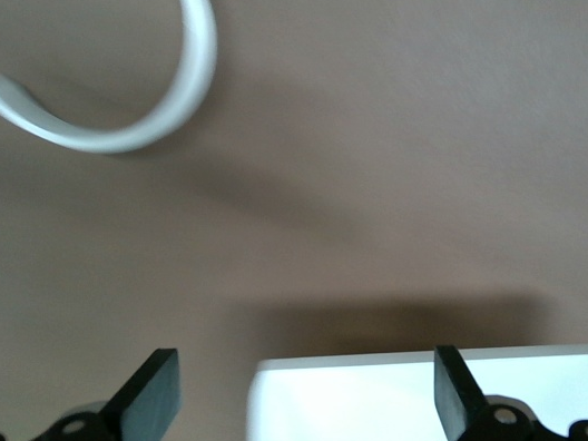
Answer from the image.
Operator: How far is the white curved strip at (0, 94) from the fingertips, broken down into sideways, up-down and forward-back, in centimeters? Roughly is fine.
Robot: 22 to the left, then 12 up, then 14 forward
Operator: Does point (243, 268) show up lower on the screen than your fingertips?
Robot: no
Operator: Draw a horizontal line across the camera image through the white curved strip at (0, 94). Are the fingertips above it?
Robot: no
